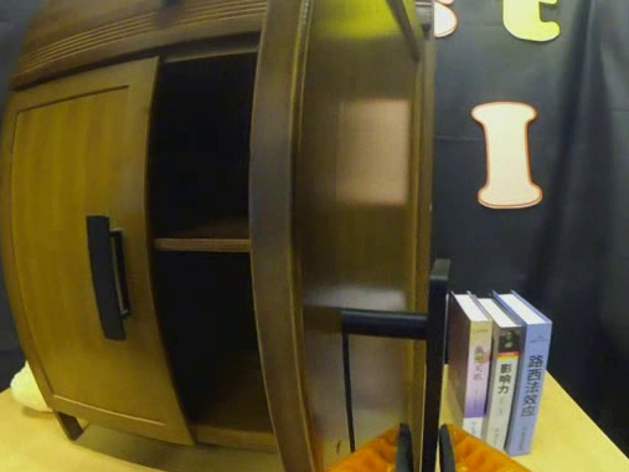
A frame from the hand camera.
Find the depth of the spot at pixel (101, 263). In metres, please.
0.38 m.
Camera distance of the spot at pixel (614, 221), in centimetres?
77 cm.
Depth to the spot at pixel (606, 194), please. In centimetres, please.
82 cm.
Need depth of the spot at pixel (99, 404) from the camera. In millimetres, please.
458 mm.
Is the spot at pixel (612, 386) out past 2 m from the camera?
No.
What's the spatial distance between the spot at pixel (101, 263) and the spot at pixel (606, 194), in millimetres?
1076 mm.
